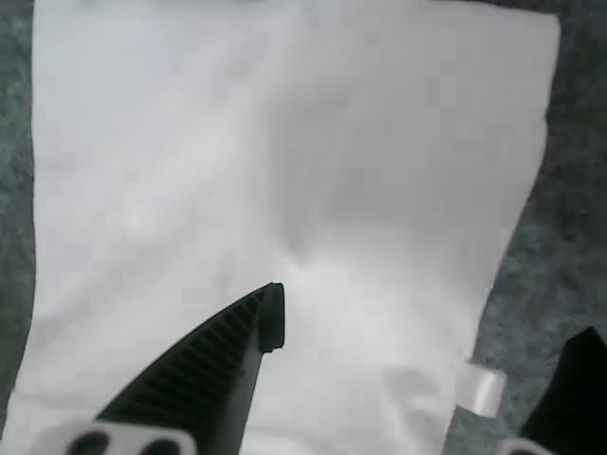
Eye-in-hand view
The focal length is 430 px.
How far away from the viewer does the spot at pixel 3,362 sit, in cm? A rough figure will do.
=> Somewhere near 19 cm.
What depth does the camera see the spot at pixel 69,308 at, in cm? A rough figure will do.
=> The depth is 17 cm.
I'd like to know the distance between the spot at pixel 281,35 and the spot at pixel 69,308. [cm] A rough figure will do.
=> Roughly 13 cm in a straight line.
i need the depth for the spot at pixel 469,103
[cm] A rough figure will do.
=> Close to 13 cm.
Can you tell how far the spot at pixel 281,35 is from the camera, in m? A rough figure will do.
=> About 0.14 m.
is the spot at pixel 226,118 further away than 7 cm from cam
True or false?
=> true
